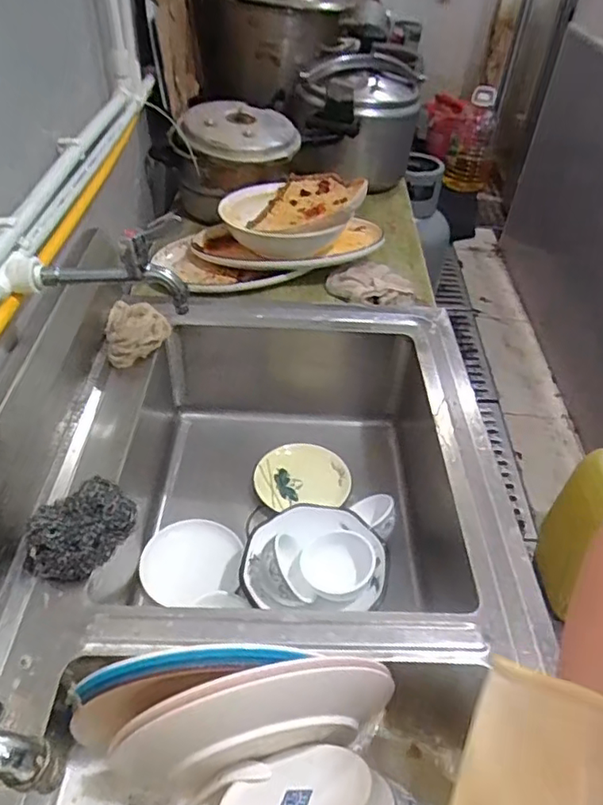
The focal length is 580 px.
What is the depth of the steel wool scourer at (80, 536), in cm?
62.6
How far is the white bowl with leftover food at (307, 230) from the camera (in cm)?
118.3
